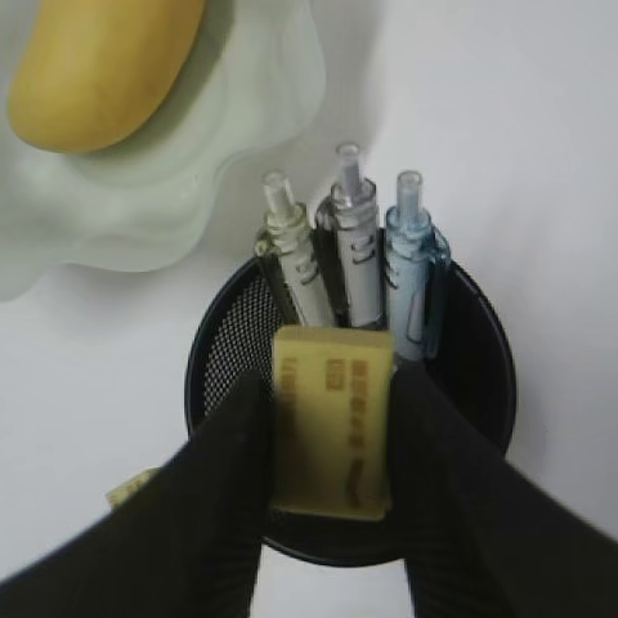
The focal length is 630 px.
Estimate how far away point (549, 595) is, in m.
0.057
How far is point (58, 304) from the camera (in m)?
0.278
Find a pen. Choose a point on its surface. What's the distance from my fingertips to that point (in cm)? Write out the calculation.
Where the fingertips would meet: pixel (331, 418), depth ≈ 12.1 cm
Pen: pixel (419, 258), depth ≈ 13.5 cm
Ahead = object depth − fingertip depth = 13.5 − 12.1 = 1.4 cm
Right of the fingertips ≈ 1.9 cm
Down from the fingertips ≈ -3.1 cm
Total distance = √(ahead² + right² + down²) = √(1.4² + 1.9² + (-3.1)²) = 3.9 cm
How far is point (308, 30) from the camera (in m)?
0.244
